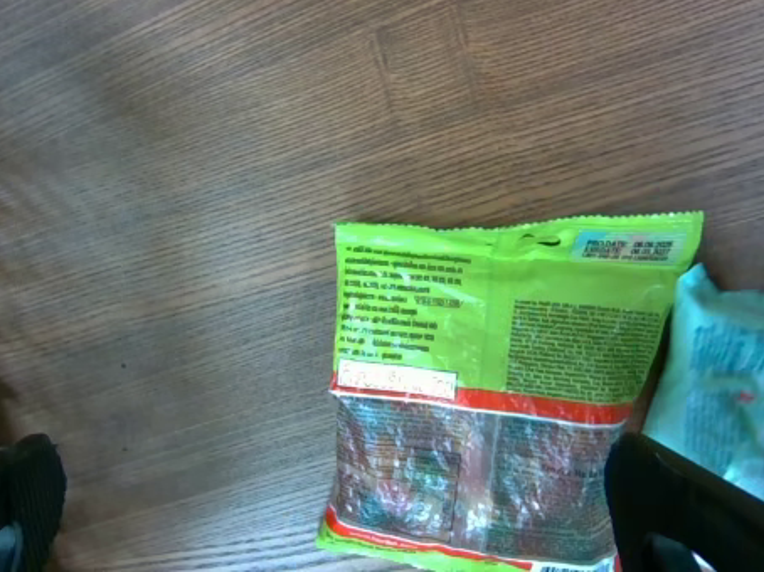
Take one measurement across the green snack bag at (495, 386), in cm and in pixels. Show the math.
Actual span ≈ 12.2 cm
Edge pixels: (333, 377), (635, 395)
Span in pixels = √((635 - 333)² + (395 - 377)²) = 303 px
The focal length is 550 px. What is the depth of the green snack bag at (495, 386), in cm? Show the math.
Distance = focal length × actual span / span in pixels = 550 × 12.2 / 303 = 22.1 cm
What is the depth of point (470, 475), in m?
0.230
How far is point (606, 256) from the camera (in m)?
0.213
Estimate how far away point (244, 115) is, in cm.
25.4
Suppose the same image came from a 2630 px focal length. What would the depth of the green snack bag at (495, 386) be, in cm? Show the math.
Distance = focal length × actual span / span in pixels = 2630 × 12.2 / 303 = 105.9 cm
